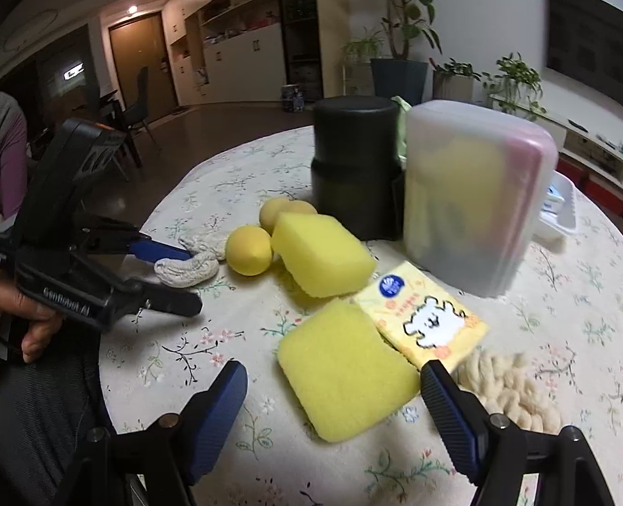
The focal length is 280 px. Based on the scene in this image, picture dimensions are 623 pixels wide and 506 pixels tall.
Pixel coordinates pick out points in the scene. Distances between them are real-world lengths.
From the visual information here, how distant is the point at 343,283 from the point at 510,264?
12.0 cm

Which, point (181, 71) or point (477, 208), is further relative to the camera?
point (181, 71)

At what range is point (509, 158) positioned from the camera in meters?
0.125

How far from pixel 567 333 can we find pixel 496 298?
0.232 ft

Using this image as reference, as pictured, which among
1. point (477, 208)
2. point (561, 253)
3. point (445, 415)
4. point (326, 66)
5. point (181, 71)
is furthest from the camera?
point (181, 71)

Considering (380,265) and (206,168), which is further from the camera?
(206,168)

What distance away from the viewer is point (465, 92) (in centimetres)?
140.5

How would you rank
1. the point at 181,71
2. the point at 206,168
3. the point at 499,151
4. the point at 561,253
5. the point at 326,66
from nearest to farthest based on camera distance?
the point at 499,151
the point at 561,253
the point at 206,168
the point at 326,66
the point at 181,71

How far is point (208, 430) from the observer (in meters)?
0.069

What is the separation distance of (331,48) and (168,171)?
1655 millimetres

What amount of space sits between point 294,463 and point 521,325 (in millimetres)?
180

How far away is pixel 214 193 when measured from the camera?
0.345m

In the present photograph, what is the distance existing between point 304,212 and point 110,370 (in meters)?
0.201

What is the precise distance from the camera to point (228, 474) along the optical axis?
0.112 m

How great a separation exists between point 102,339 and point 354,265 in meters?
0.219

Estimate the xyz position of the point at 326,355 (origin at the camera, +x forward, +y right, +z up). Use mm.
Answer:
(126, 7, -48)

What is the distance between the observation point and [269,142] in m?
0.468

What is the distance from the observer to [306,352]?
0.426ft

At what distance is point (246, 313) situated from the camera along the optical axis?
7.77 inches

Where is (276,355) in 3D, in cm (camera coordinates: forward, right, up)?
(16.9, -2.3, -6.4)

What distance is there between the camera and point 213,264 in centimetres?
22.3

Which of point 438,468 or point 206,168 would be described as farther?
point 206,168

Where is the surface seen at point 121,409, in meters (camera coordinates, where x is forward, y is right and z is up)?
(0.138, -0.134, -0.100)
